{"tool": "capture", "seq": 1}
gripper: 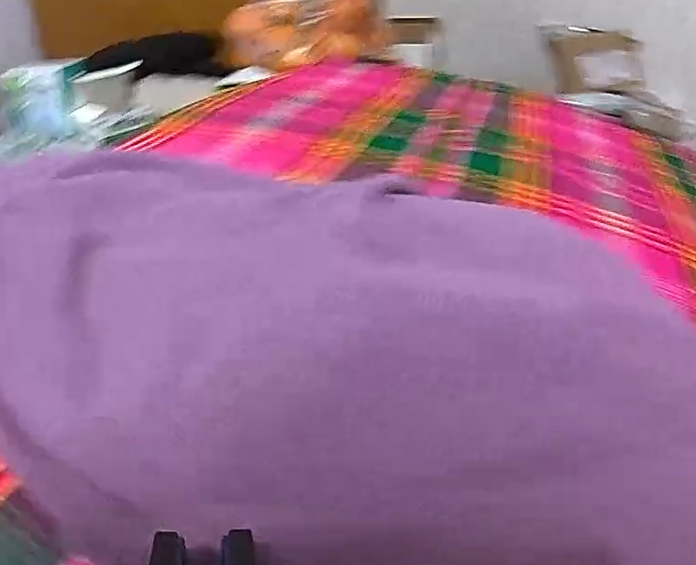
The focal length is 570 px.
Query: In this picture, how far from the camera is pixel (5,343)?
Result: Looks like 17.1 centimeters.
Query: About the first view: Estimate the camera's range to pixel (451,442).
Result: Looks like 14.6 centimeters.
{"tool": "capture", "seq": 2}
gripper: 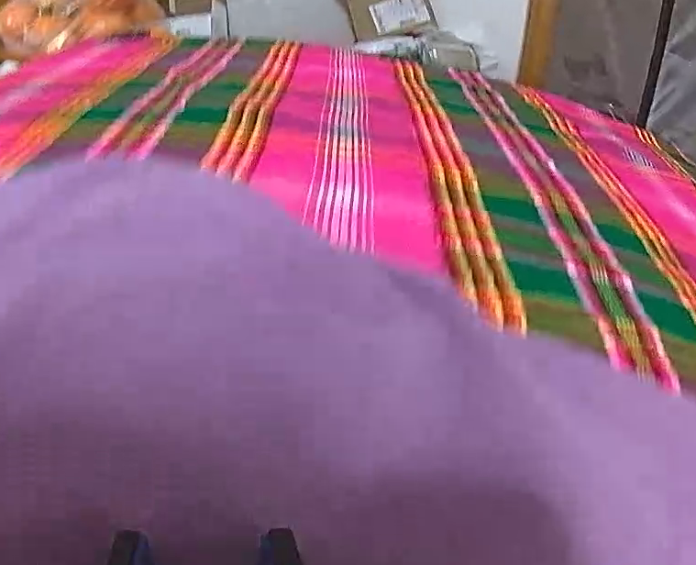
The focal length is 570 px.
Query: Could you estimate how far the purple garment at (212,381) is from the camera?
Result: About 15.0 centimeters.
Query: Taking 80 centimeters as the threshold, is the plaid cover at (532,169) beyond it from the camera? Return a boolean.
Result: false
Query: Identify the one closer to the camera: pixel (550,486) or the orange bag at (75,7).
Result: Pixel (550,486), it seems.
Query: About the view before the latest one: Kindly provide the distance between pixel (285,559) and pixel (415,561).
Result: The distance is about 3.3 centimeters.
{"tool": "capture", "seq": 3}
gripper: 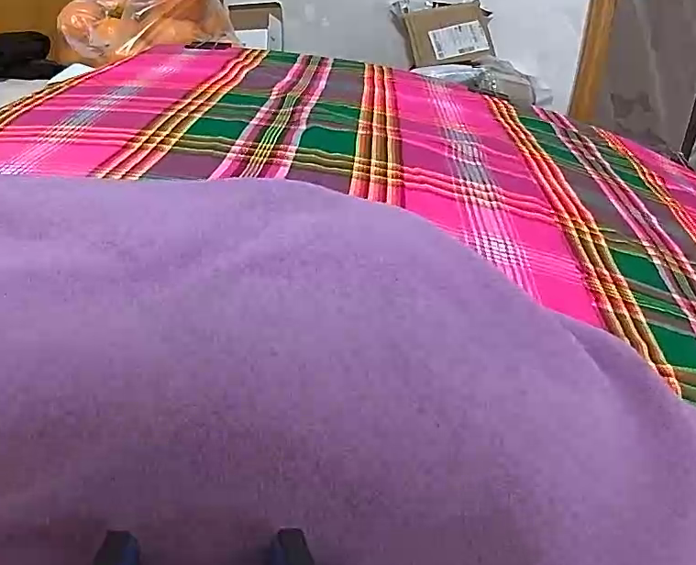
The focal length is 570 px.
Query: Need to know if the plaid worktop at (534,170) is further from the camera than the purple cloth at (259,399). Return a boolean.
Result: true
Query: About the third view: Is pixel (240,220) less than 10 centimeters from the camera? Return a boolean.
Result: false
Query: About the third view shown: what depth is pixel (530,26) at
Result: It's about 128.5 centimeters away.
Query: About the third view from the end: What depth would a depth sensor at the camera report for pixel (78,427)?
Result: The depth is 14.9 centimeters.
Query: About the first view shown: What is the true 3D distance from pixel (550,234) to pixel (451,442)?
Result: roughly 9.4 centimeters
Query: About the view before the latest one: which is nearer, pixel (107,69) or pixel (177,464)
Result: It looks like pixel (177,464) is nearer.
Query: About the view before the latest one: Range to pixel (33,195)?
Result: Pixel (33,195) sits about 21.2 centimeters away.
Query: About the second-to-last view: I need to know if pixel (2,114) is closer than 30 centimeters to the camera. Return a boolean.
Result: false
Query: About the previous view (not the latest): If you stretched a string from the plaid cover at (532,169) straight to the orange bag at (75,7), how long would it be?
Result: It comes to 74.5 centimeters.
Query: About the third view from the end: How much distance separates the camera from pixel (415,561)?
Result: 12.7 centimeters, roughly.
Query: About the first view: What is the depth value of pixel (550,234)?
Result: About 20.0 centimeters.
